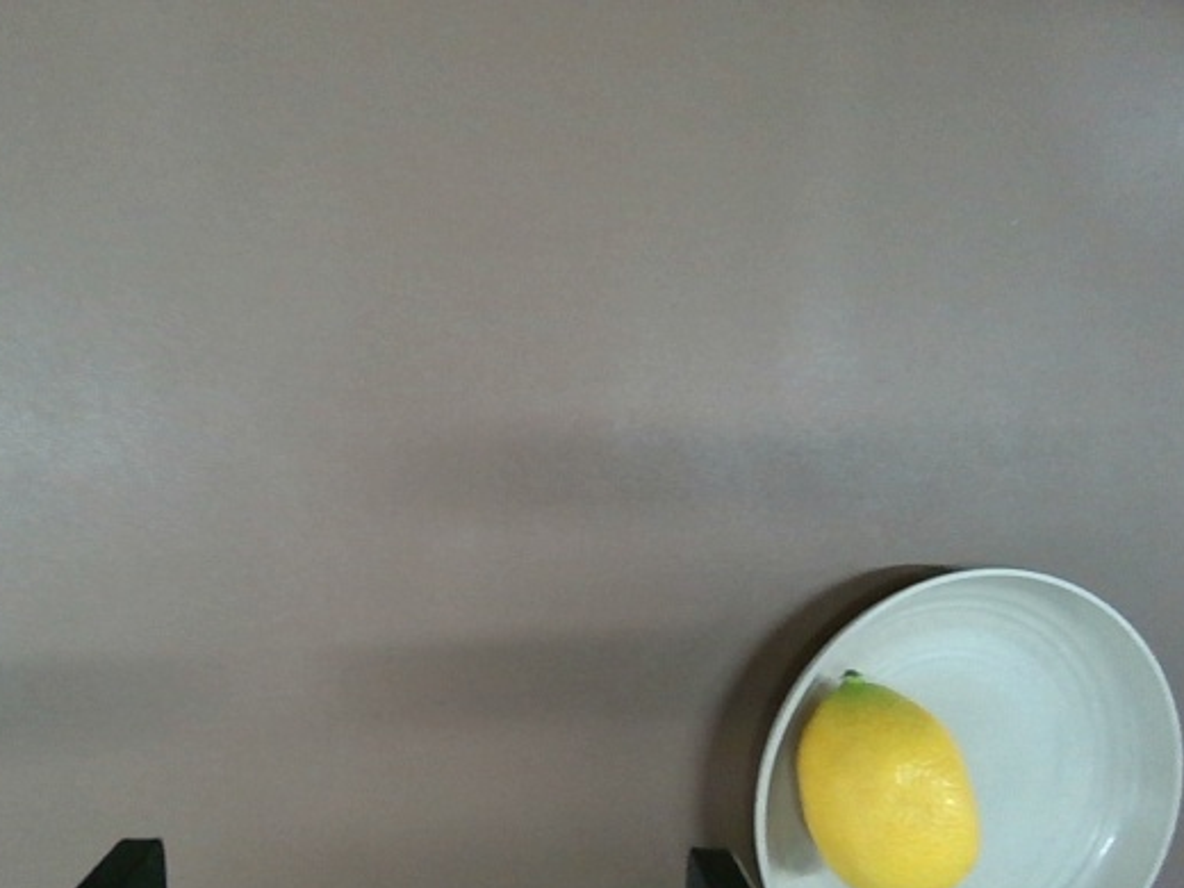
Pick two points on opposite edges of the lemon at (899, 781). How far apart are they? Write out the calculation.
Real size: about 6.7 cm
Edges: (824, 857), (948, 733)
Size in the image = sqrt((948 - 824)^2 + (857 - 733)^2) = 175 px
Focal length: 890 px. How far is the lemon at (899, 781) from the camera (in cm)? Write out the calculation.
Depth = focal length * real size / size in the image = 890 * 6.7 / 175 = 34.1 cm
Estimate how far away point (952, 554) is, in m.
0.383
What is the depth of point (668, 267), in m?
0.351
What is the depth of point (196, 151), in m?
0.320
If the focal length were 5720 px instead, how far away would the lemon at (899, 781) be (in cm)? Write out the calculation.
Depth = focal length * real size / size in the image = 5720 * 6.7 / 175 = 219.0 cm
